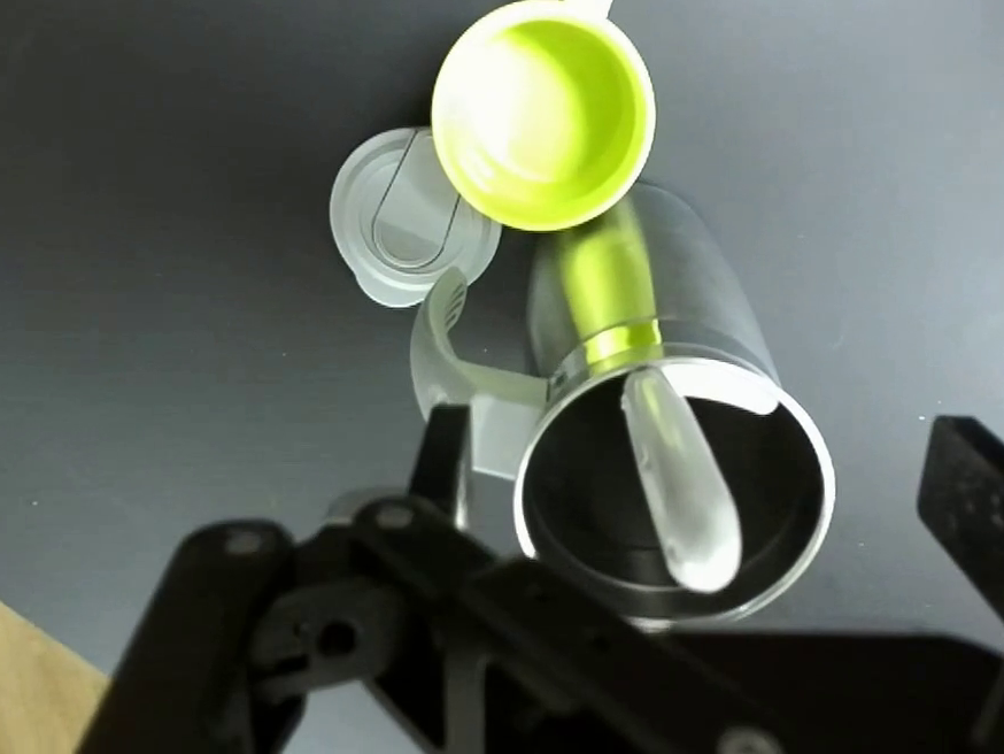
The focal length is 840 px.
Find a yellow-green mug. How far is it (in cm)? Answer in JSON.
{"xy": [542, 91], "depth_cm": 39.7}
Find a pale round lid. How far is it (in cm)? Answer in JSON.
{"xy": [409, 232], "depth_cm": 42.4}
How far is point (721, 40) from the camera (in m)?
0.396
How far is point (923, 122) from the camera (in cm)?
40.7
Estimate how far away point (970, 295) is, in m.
0.437
